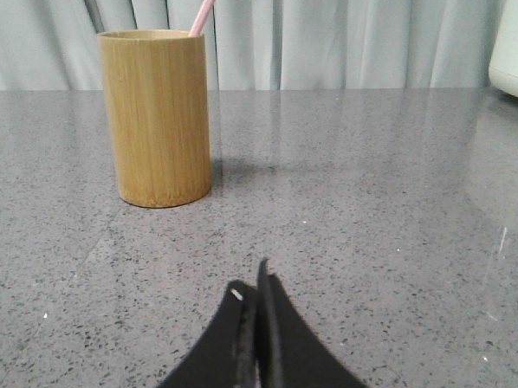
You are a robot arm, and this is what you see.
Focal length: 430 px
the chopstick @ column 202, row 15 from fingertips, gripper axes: Left 0.037m, up 0.083m, forward 0.239m
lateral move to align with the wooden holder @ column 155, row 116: Left 0.072m
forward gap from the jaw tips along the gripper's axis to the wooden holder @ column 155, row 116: 0.216m
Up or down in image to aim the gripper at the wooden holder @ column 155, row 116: Up
